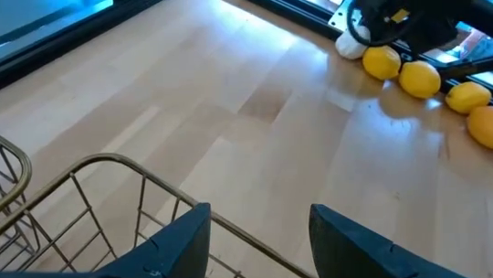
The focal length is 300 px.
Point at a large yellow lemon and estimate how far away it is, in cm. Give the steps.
Position in the image: (420, 81)
Edge pixels: (419, 61), (419, 98)
Size in the image = 98 − 61 = 37 px
Real size ≈ 6.0 cm
Depth = focal length × real size ÷ size in the image = 300 × 6.0 ÷ 37 = 48.6 cm
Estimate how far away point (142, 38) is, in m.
0.45
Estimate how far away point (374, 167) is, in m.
0.39
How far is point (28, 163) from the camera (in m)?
0.16
